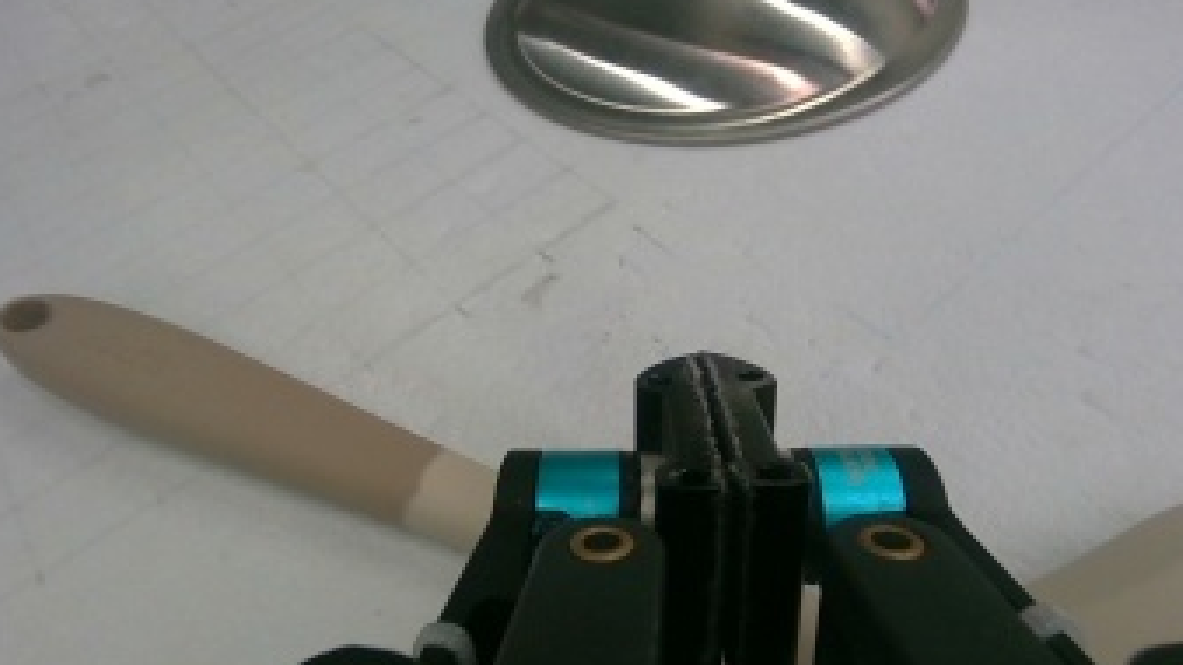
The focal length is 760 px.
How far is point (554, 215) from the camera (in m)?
0.19
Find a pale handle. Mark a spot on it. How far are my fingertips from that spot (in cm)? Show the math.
Where the fingertips would meet: at (679, 438), depth ≈ 11.2 cm
Pale handle: at (127, 365), depth ≈ 15.4 cm
Ahead = object depth − fingertip depth = 15.4 − 11.2 = 4.2 cm
Right of the fingertips ≈ -10.9 cm
Down from the fingertips ≈ -1.2 cm
Straight-line distance = √(ahead² + right² + down²) = √(4.2² + (-10.9)² + (-1.2)²) = 11.7 cm
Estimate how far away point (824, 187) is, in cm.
18.2
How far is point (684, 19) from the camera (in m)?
0.22
